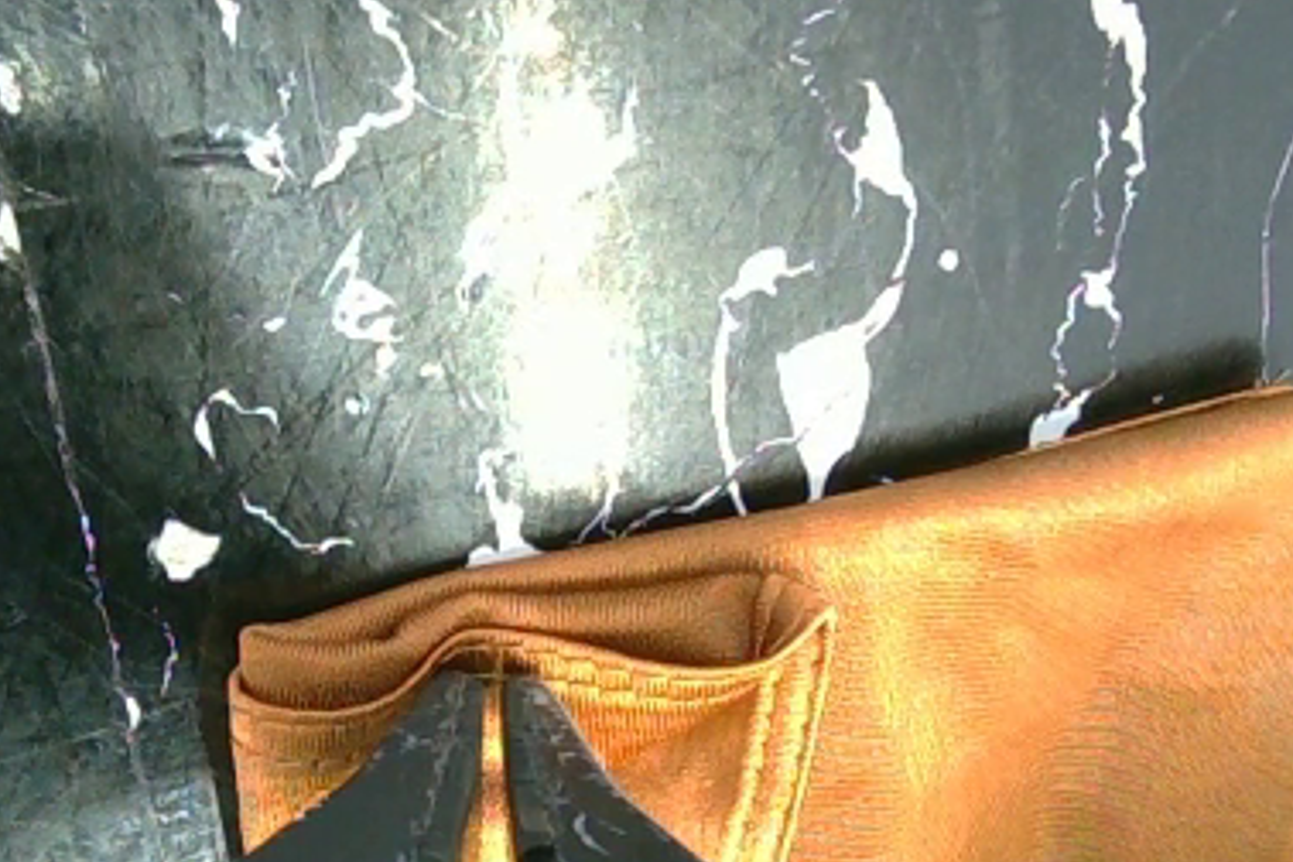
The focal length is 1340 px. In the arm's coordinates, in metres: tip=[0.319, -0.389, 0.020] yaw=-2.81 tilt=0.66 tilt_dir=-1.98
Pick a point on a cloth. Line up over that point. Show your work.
Cloth: at (1024, 696)
Where the gripper would land: (483, 708)
Gap right in the picture ≈ 0.091 m
Gap up in the picture ≈ -0.022 m
Picture right, in the arm's axes = (cos(yaw), sin(yaw)) = (cos(-2.81), sin(-2.81)) = (-0.946, -0.326)
Picture up, in the arm's axes = (-sin(yaw), cos(yaw)) = (0.326, -0.946)
Move = gap right · picture right + gap up · picture up = 0.091 · (-0.946, -0.326) + (-0.022) · (0.326, -0.946) = (-0.093, -0.009) m
New position = tip + move = (0.319, -0.389) + (-0.093, -0.009) = (0.226, -0.398) m
Distance to move = √((-0.093)² + (-0.009)²) = 0.093 m
Lined up already (within 0.02 m)? 0.093 ≥ 0.02, so no
